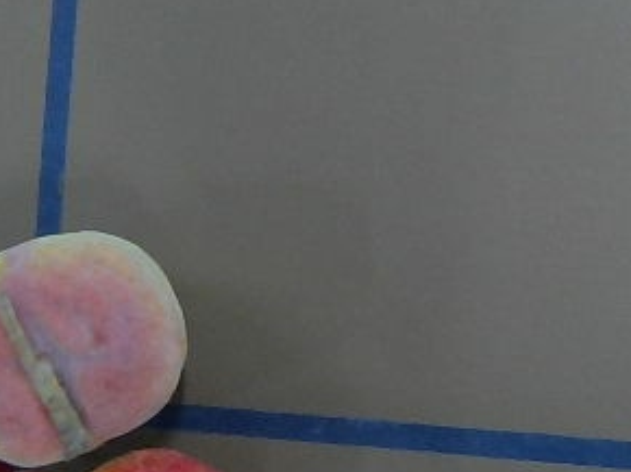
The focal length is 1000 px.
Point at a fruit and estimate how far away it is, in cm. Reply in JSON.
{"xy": [57, 340], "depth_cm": 31.5}
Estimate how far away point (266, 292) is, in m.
0.375
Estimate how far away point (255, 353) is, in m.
0.373
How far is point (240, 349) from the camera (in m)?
0.374
